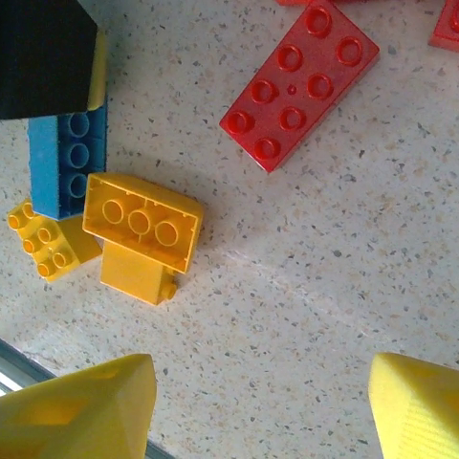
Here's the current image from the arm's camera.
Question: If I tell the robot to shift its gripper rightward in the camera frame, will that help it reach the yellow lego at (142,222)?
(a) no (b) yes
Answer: a

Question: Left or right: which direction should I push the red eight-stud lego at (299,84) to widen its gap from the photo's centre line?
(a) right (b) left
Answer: a

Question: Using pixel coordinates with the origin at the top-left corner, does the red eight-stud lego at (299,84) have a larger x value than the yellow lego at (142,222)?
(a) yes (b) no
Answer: a

